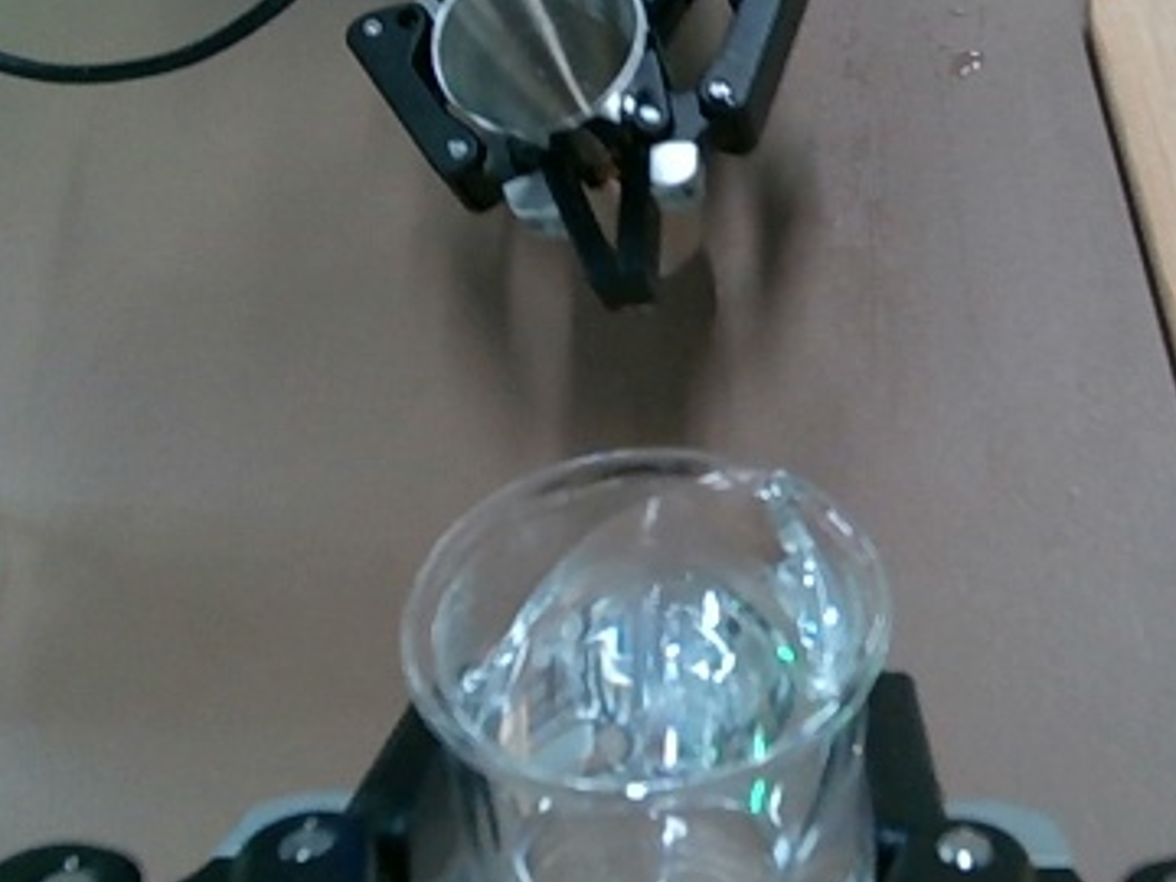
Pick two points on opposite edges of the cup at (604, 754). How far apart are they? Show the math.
Actual size: about 4.2 cm
Opposite edges: (452, 754), (860, 754)
Apparent size = 860 - 452 = 408 px
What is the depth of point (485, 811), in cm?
13.0
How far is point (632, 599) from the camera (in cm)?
15.6
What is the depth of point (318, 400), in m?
0.44
